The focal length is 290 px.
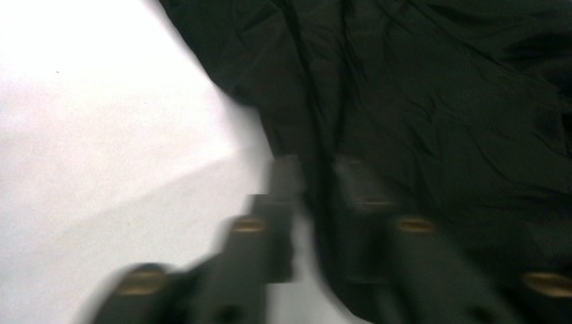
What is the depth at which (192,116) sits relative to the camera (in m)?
0.12

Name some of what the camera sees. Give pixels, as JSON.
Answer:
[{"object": "black cloth", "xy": [437, 101]}]

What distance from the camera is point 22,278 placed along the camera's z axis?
8.7cm

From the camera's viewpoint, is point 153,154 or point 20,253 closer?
point 20,253

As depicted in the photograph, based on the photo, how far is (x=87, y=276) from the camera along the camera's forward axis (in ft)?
0.30

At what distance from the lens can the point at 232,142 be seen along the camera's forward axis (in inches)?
4.91

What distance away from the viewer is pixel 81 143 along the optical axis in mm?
107

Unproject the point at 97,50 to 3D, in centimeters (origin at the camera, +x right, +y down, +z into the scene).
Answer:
(-8.1, -4.8, 12.4)

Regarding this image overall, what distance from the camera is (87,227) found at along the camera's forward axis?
0.10 meters

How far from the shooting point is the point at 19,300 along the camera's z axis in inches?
3.34

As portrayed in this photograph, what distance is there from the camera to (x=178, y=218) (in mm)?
106

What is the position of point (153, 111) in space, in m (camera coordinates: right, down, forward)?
(-0.055, -0.021, 0.120)

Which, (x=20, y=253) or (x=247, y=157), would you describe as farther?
(x=247, y=157)

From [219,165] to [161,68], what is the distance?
2.08 inches

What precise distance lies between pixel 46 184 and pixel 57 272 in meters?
0.03

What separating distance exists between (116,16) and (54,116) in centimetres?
5.7
